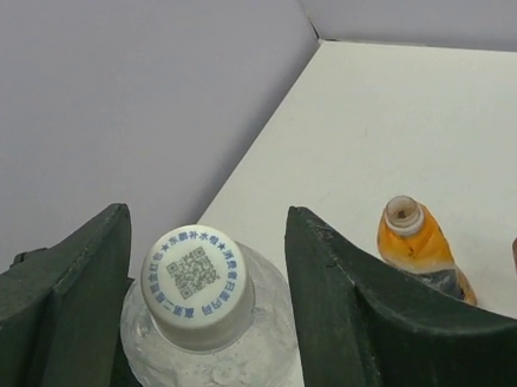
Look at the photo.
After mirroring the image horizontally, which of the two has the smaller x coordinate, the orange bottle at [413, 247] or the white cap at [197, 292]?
the orange bottle

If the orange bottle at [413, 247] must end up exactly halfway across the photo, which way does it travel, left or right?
left

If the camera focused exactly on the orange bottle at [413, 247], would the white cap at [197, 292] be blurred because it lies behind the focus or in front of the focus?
in front of the focus

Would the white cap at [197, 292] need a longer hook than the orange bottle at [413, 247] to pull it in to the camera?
no

